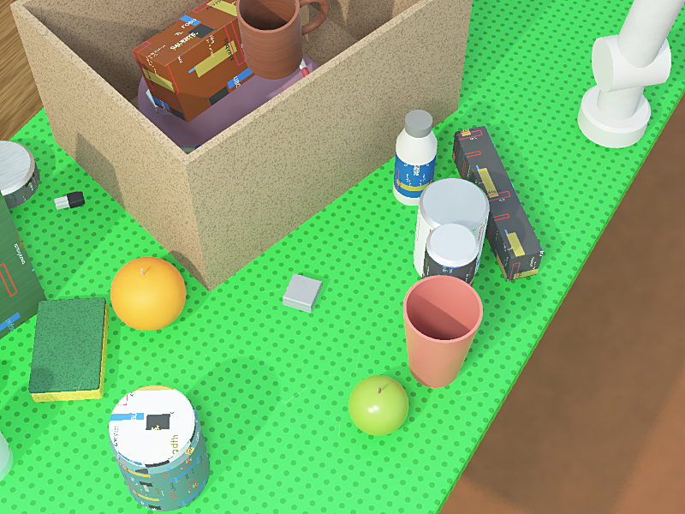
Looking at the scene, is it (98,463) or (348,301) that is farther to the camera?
(348,301)

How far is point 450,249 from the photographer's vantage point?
1.046 metres

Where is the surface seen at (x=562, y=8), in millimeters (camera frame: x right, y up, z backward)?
(299, 336, -1437)

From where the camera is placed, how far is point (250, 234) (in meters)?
1.160

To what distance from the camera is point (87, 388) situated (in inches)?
42.53

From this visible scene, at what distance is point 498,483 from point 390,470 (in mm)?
849

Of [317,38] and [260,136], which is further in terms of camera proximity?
[317,38]

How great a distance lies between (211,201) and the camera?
3.496 ft

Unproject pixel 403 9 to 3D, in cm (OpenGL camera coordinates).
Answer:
(7.4, 29.8, -127.9)

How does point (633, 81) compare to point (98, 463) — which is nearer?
point (98, 463)

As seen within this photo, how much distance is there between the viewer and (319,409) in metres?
1.095

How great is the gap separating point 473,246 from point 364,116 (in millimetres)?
220

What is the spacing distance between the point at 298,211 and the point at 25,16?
35.8 centimetres

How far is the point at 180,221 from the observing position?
1.107 metres

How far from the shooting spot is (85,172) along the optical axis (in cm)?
127.3

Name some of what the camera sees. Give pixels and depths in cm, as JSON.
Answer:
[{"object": "cup", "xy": [440, 319], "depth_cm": 110.3}]

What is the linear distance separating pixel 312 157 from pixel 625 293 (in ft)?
3.651

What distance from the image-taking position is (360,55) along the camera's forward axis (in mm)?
1092
